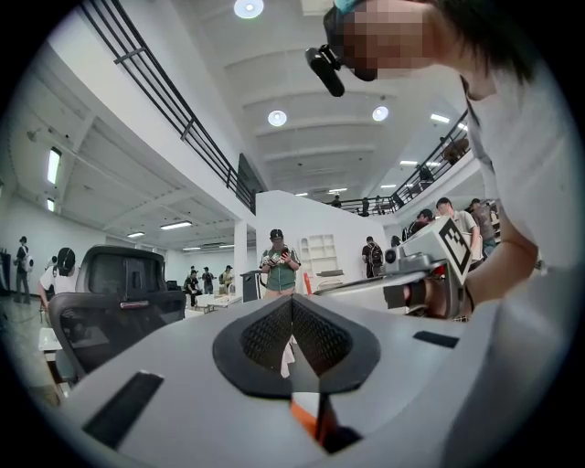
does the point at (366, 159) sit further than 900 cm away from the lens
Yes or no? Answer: no
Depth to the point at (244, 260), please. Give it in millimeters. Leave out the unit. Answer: 2987
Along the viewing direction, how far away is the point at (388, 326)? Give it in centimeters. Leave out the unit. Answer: 5.4
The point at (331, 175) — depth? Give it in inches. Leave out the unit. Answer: 227.7
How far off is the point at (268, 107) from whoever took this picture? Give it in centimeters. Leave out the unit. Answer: 314.0
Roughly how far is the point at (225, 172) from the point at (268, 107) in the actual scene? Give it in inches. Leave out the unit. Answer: 93.2
